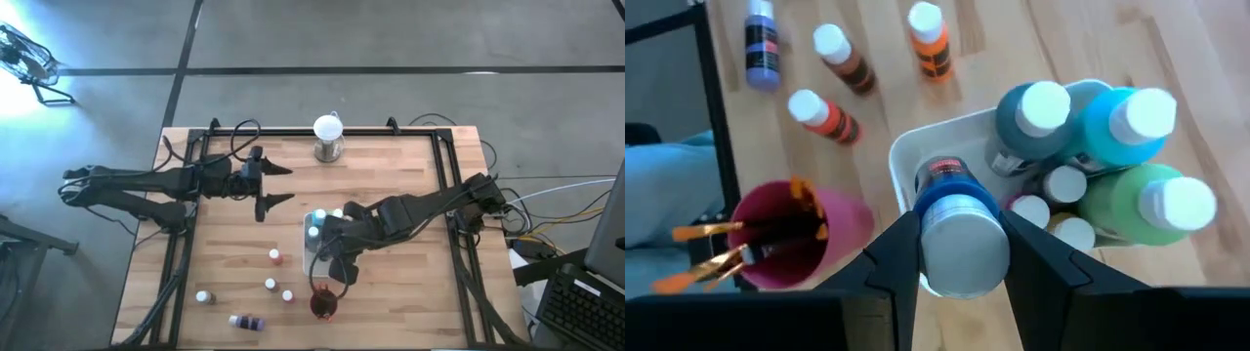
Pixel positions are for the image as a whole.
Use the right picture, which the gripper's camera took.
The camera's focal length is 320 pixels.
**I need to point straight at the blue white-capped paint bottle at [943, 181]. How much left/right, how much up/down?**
Left by 0.8 cm / up by 1.3 cm

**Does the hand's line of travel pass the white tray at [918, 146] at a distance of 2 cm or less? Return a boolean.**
False

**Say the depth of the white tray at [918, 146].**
30.6 cm

